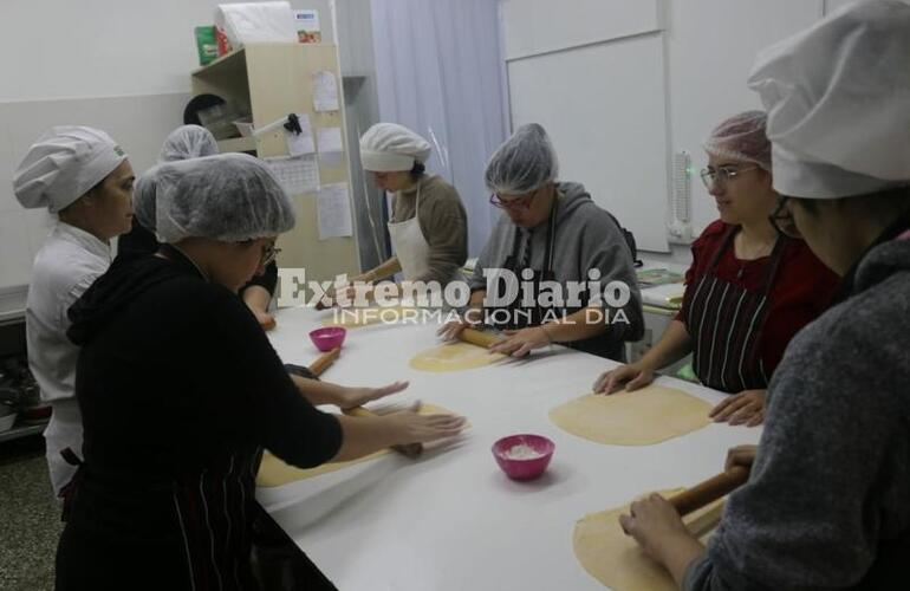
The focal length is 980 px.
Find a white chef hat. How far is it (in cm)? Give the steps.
Location: (65, 167)
Opposite edges: (15, 194), (112, 140)
Size in the image = sqrt((112 - 15)**2 + (194 - 140)**2) = 111 px
Actual size ~ 26.9 cm
Distance from the camera = focal length * actual size / size in the image = 980 * 26.9 / 111 = 237.5 cm
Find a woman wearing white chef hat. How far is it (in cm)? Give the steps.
Location: (70, 264)
Opposite edges: (56, 491), (80, 129)
Size in the image = sqrt((80 - 56)**2 + (491 - 129)**2) = 363 px
Actual size ~ 87.1 cm
Distance from the camera = focal length * actual size / size in the image = 980 * 87.1 / 363 = 235.1 cm
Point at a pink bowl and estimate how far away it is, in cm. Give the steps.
Location: (524, 465)
Opposite edges: (493, 456), (552, 454)
Size in the image = sqrt((552 - 493)**2 + (456 - 454)**2) = 59 px
Actual size ~ 11.0 cm
Distance from the camera = focal length * actual size / size in the image = 980 * 11.0 / 59 = 182.7 cm
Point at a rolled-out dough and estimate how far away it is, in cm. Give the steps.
Location: (292, 473)
Opposite edges: (257, 482), (450, 414)
Size in the image = sqrt((450 - 257)**2 + (482 - 414)**2) = 205 px
Actual size ~ 41.3 cm
Distance from the camera = focal length * actual size / size in the image = 980 * 41.3 / 205 = 197.4 cm
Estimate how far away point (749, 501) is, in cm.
129.8
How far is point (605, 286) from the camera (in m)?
2.533
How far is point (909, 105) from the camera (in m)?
1.293
